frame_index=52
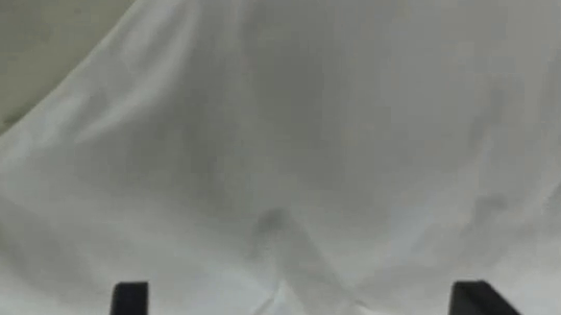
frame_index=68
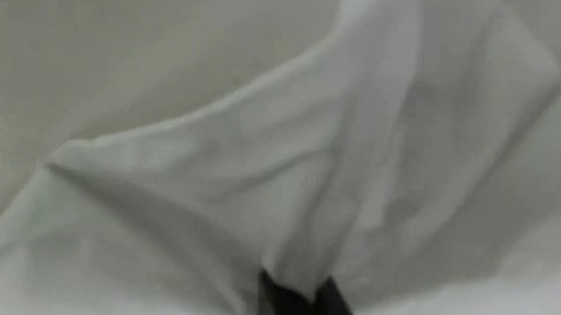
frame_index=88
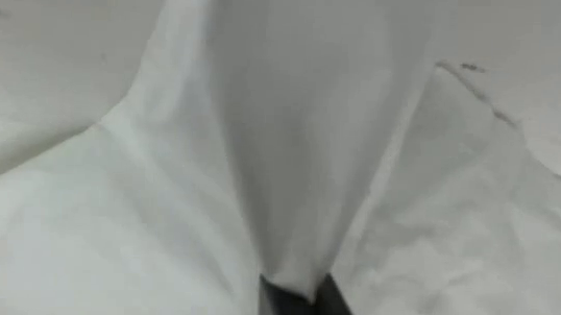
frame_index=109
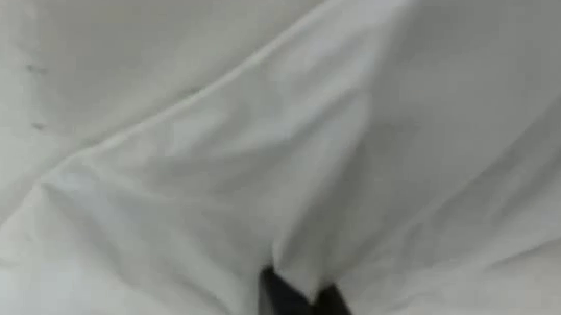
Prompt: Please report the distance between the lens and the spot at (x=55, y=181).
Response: Approx. 14.9 centimetres.

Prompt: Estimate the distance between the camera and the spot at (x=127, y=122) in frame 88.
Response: Approx. 18.1 centimetres.

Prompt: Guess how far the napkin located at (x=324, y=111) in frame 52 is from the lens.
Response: Approx. 17.8 centimetres.

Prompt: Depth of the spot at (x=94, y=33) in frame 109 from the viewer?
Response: Approx. 13.6 centimetres.

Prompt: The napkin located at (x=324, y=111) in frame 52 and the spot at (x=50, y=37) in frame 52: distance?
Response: Approx. 6.3 centimetres.

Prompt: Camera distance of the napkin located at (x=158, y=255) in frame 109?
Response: Approx. 16.0 centimetres.

